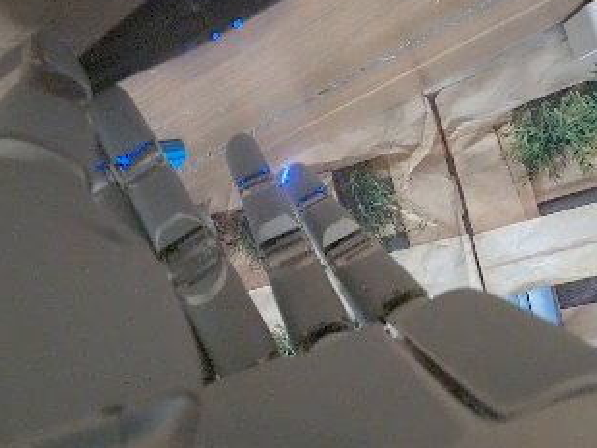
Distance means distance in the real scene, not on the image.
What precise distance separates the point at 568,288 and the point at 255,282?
399 millimetres

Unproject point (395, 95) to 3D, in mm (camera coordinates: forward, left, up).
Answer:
(527, -108, 135)

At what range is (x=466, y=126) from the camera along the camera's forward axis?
58.1cm

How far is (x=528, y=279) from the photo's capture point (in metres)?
0.568

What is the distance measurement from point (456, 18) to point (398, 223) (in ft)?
1.004

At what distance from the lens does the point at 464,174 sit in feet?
1.901

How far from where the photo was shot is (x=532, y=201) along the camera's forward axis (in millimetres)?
562

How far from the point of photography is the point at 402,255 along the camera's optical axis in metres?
0.600

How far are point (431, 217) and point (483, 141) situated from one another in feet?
0.340

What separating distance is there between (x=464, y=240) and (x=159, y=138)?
0.432 m

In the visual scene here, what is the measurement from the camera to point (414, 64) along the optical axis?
1.339 ft

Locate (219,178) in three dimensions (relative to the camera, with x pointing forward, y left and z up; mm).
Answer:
(520, 98, 50)

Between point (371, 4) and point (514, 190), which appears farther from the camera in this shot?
point (514, 190)

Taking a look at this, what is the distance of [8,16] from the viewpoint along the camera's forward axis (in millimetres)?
113

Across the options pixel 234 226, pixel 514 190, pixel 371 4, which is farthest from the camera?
pixel 234 226

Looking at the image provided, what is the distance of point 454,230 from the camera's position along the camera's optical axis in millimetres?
581

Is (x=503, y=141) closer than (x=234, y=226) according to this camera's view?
Yes

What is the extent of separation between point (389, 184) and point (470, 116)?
121mm

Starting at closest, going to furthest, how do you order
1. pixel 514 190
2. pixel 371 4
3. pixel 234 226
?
1. pixel 371 4
2. pixel 514 190
3. pixel 234 226

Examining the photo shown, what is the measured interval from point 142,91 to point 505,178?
0.491 m

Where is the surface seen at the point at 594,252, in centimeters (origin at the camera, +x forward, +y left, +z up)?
(55.4, -34.4, -3.3)

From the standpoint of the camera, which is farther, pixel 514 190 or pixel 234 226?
pixel 234 226

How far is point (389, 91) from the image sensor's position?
1.598ft
